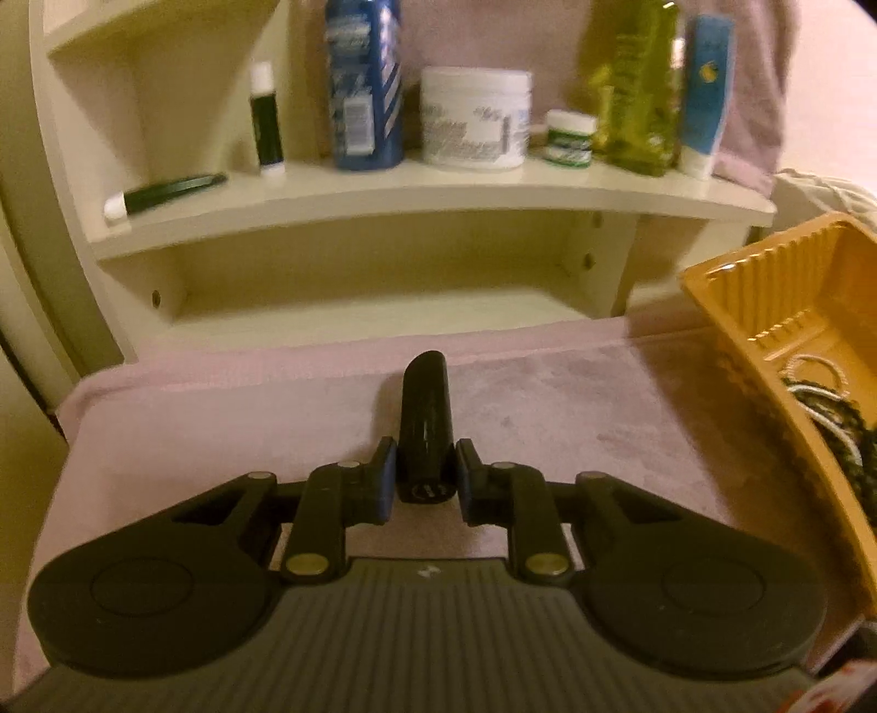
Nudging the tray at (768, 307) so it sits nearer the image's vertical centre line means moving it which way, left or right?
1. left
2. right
1.

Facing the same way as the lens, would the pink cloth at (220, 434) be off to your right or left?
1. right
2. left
2.

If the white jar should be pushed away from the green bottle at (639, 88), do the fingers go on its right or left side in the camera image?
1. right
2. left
1.

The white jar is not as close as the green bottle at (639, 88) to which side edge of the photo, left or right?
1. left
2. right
2.

